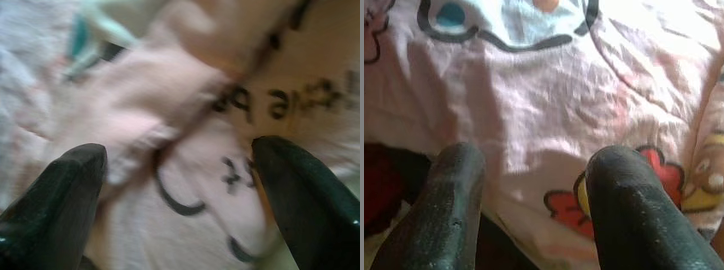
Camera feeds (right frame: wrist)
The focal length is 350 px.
[request] Is the distance from the camera to point x=720, y=246 greater than the distance to the blanket located at x=578, y=54? Answer in JSON.
[reply] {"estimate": false}
[request] If I'm looking through this camera, how far away is point x=633, y=190, in inches? Answer in JSON.
[reply] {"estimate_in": 2.9}
[request] How far into the scene is point x=606, y=76, counting from the camera, in inches? Answer in JSON.
[reply] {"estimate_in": 11.8}
[request] Give me the range from the camera to point x=480, y=49. Give it in inches. Answer in JSON.
[reply] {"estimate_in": 11.5}
[request] Is the separation between point x=574, y=212 and the camera under 20 inches? Answer in JSON.
[reply] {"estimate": true}
[request] So how far away from us is point x=526, y=105 in this picture, in inches? Answer in JSON.
[reply] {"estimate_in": 11.3}
[request] Estimate the distance between the camera and point x=430, y=54. Give it in inches. Answer in JSON.
[reply] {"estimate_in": 11.6}
